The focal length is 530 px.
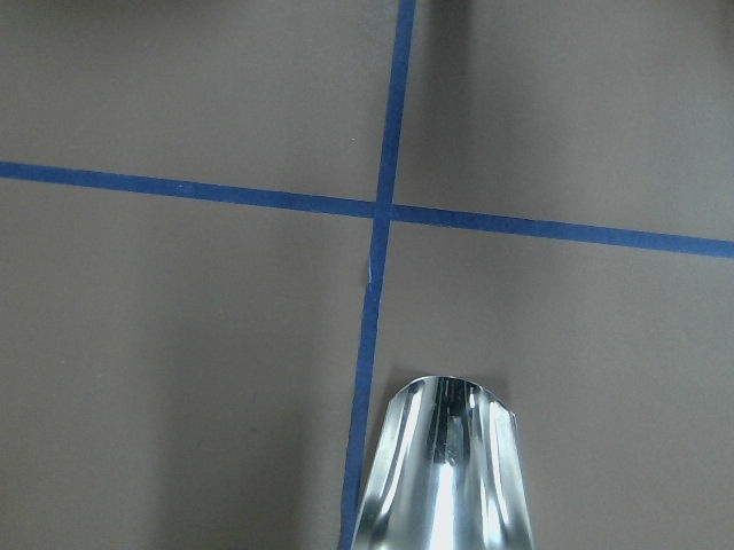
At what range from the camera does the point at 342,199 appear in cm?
32.3

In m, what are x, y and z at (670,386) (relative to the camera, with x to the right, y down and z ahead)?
(0.182, 0.068, 0.319)

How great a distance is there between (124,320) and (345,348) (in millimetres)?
135

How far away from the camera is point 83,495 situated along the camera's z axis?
31.8 cm

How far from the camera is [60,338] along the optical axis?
1.054 ft

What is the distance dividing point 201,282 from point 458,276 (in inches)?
6.14

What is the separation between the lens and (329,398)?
0.32 m

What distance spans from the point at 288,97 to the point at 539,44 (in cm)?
15.8

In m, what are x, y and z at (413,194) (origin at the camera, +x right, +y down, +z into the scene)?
(0.027, -0.048, 0.323)

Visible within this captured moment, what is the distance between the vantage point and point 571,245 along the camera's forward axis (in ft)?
1.05

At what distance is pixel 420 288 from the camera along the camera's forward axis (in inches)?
12.64

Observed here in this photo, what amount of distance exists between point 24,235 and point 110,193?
0.06 m

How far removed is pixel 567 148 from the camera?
12.72 inches

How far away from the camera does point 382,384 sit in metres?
0.32

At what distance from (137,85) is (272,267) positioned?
14.0cm

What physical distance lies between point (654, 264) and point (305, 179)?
0.714ft

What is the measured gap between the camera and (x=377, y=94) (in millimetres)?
325

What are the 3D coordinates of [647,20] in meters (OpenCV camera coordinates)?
(0.172, -0.156, 0.325)
